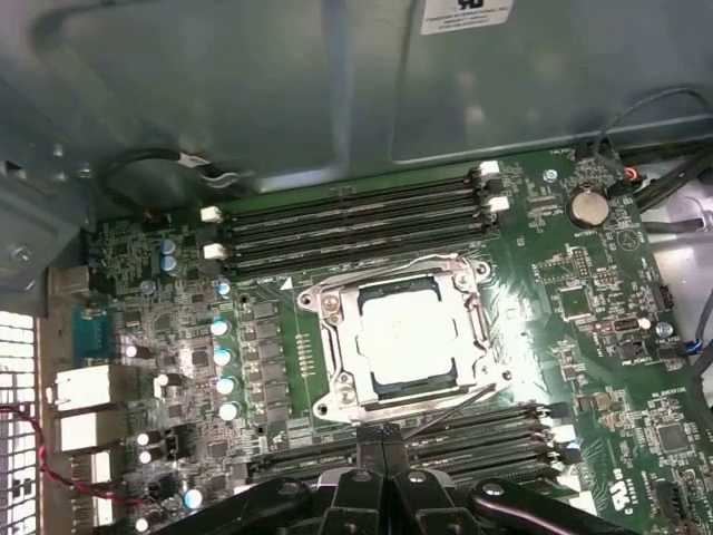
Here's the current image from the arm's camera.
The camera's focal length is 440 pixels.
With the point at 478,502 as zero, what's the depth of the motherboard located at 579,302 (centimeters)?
The motherboard located at 579,302 sits deeper in the scene than the point at 478,502, by 12.9 cm.

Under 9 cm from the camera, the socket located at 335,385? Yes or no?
no

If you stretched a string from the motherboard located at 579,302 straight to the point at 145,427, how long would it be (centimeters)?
Taking depth into account, the motherboard located at 579,302 and the point at 145,427 are 23.1 cm apart.

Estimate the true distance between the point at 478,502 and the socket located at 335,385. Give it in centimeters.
The 3D distance between the point at 478,502 and the socket located at 335,385 comes to 12.2 cm.

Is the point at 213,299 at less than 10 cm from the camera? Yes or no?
no

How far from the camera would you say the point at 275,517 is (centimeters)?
The distance from the camera to the point at 275,517 is 9.5 cm.

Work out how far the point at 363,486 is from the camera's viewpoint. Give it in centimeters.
The range from the camera to the point at 363,486 is 10.3 cm.

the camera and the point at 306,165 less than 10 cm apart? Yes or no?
no

